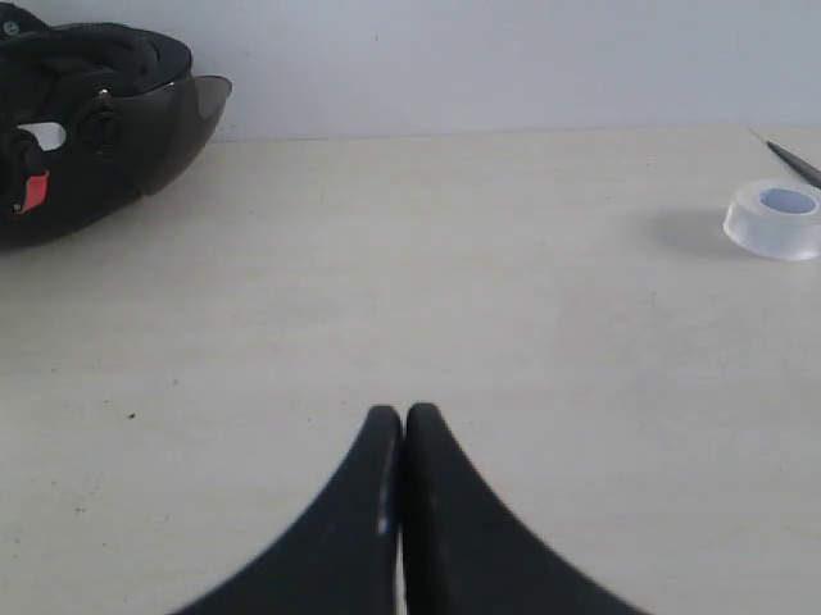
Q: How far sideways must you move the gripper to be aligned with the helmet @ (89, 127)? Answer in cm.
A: left: 21.2 cm
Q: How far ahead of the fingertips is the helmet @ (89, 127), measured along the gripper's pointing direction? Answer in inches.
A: about 13.5 in
